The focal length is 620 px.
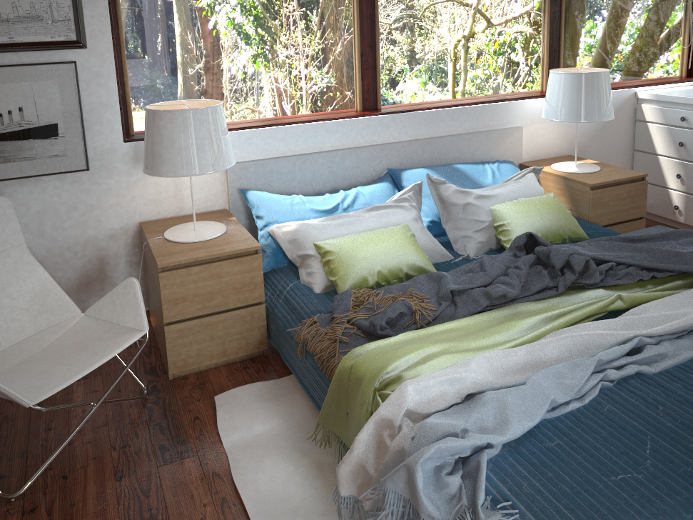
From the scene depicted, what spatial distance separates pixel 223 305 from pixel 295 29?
151 centimetres

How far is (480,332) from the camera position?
2194 millimetres

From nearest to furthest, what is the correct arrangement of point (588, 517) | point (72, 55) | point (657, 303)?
point (588, 517), point (657, 303), point (72, 55)

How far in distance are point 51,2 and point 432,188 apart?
1962mm

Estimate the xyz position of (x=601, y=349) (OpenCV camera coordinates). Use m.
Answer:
(0.83, 0.28, 2.11)

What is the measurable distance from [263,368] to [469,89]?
211cm

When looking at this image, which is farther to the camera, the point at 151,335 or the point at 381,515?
the point at 151,335

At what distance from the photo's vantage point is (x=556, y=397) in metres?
1.87

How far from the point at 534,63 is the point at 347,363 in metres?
2.68

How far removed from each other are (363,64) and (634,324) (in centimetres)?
196

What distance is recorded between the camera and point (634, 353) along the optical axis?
7.12 ft

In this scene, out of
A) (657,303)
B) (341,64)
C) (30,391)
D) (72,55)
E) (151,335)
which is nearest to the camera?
(30,391)

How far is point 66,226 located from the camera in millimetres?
2922

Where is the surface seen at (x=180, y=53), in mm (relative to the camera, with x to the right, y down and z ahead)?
(-834, -1019, 2987)

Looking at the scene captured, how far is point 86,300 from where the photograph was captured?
308cm

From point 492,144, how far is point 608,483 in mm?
2434

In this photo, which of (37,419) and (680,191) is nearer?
(37,419)

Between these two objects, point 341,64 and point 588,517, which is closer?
point 588,517

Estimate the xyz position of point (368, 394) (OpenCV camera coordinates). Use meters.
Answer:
(0.07, 0.40, 1.99)

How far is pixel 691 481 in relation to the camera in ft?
5.41

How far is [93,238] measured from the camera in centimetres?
299

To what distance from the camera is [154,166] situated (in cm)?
258

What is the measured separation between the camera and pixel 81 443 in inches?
93.0
